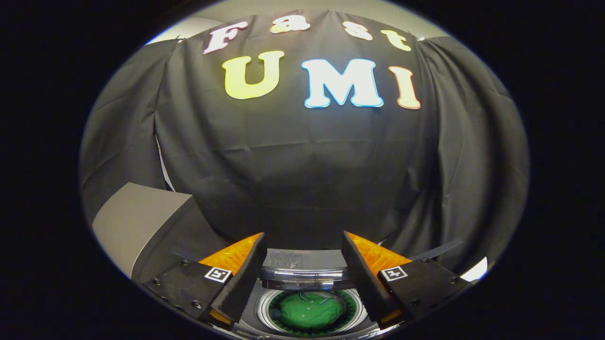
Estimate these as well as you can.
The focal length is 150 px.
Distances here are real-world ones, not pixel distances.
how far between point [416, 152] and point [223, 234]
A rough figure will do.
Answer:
1.40 m.
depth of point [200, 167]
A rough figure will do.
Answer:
0.71 m.
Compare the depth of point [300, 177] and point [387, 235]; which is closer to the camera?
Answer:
Point [300, 177].
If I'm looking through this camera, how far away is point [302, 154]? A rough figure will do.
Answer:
0.71 m.
